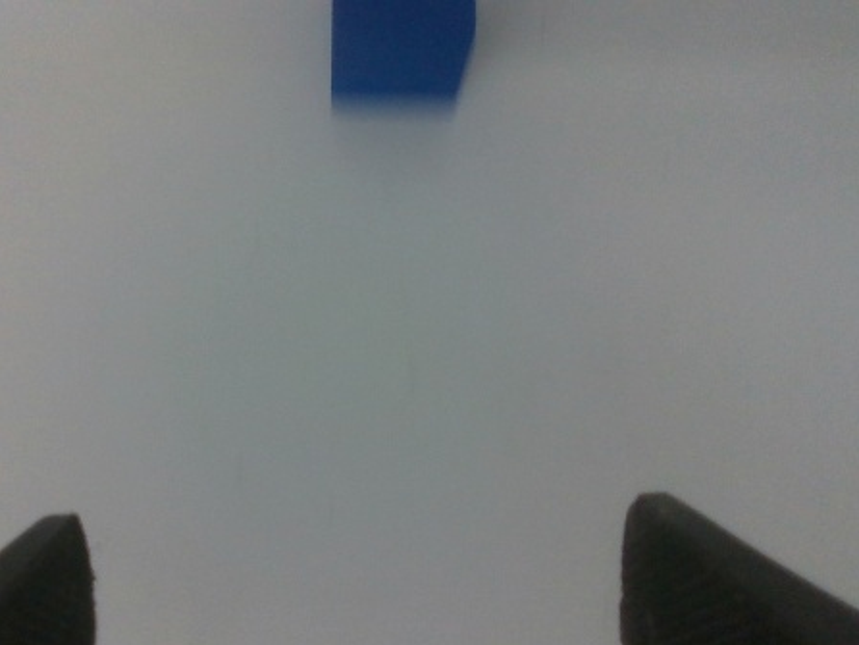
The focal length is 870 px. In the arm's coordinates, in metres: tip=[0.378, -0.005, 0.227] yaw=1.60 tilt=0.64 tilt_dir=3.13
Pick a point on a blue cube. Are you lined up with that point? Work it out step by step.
Blue cube: at (399, 49)
Where the gripper would land if lowered straight down: (346, 571)
Offset right in the image: about 0.025 m
Offset up in the image: about 0.178 m
Image right, in the arm's axes = (cos(yaw), sin(yaw)) = (cos(1.60), sin(1.60)) = (-0.029, 1.000)
Image up, in the arm's axes = (-sin(yaw), cos(yaw)) = (-1.000, -0.029)
Move = offset right * image right + offset up * image up = 0.025 * (-0.029, 1.000) + 0.178 * (-1.000, -0.029) = (-0.179, 0.020) m
New position = tip + move = (0.378, -0.005) + (-0.179, 0.020) = (0.199, 0.015) m
Distance to move = sqrt((-0.179)^2 + 0.020^2) = 0.180 m
Lined up (within 0.02 m)? 0.180 >= 0.02, so no
